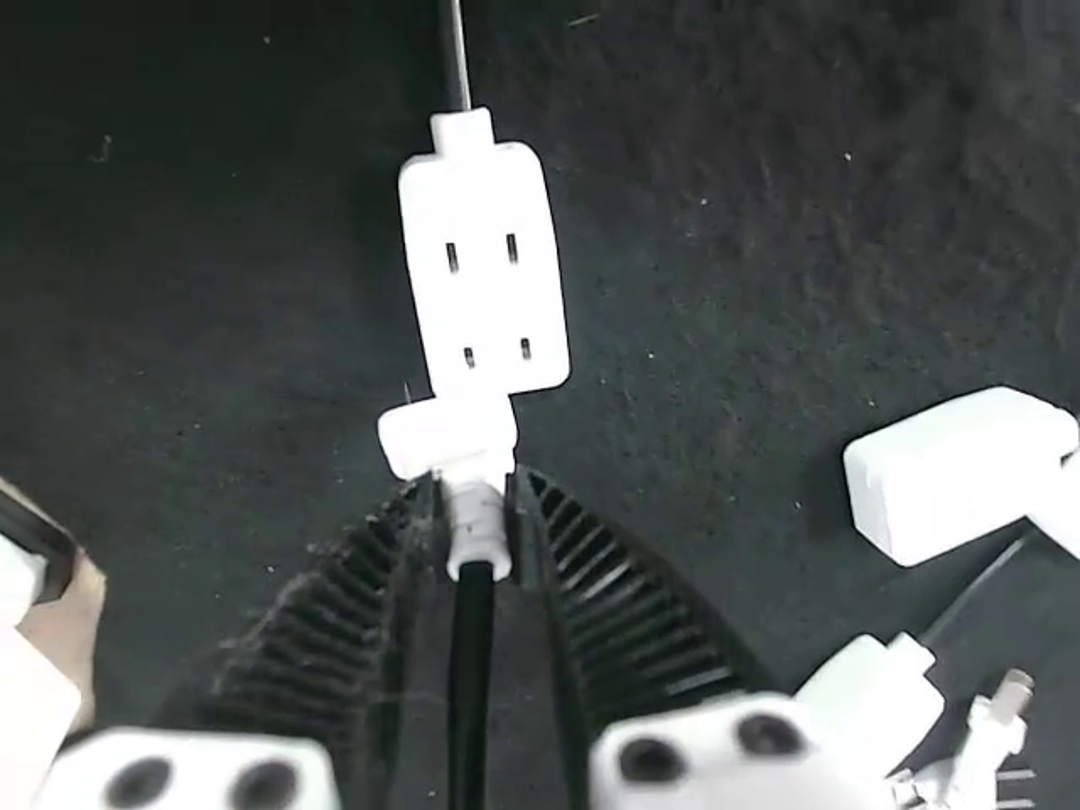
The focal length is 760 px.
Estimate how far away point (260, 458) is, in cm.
18.0
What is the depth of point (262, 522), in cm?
18.7
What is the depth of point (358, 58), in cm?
15.0
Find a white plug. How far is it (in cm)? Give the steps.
Pixel: (957, 471)
Edge pixels: (953, 400), (978, 536)
Size in the image = sqrt((978 - 953)^2 + (536 - 400)^2) = 138 px
Physical size ≈ 3.5 cm
Depth = focal length * physical size / size in the image = 760 * 3.5 / 138 = 19.3 cm
